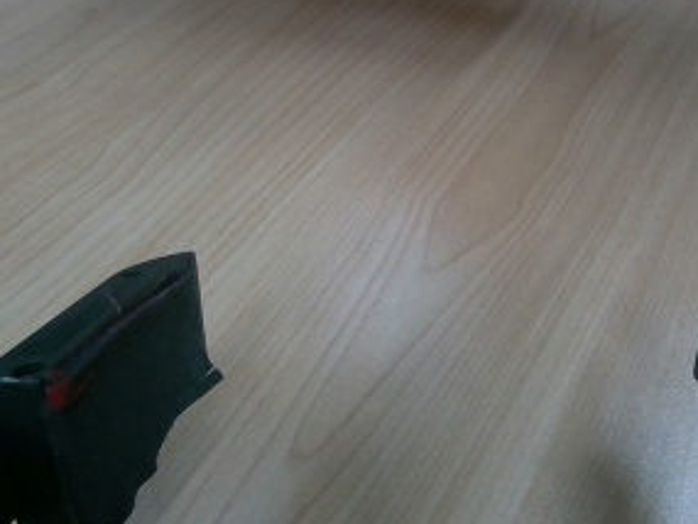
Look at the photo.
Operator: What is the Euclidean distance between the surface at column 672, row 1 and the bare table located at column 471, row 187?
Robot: 133 mm
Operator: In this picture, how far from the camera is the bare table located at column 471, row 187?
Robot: 159 mm
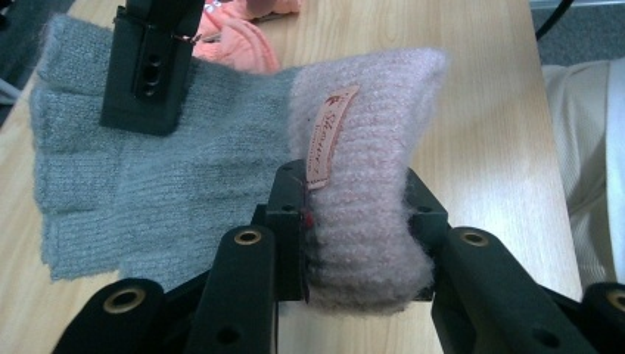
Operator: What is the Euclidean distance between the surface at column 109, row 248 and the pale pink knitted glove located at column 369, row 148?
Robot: 93 mm
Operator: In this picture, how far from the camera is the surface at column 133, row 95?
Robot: 118 mm
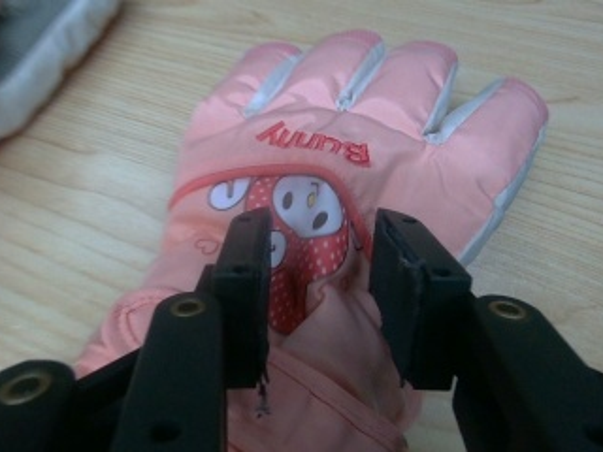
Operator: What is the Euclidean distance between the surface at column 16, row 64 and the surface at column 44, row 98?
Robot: 16 mm
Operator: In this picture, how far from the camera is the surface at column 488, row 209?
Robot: 125 mm
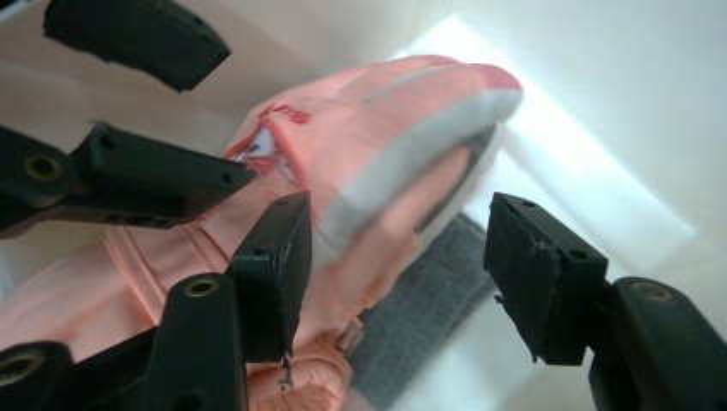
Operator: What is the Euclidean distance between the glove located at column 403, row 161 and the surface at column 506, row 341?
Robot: 144 mm
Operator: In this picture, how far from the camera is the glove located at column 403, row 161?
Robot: 97 mm
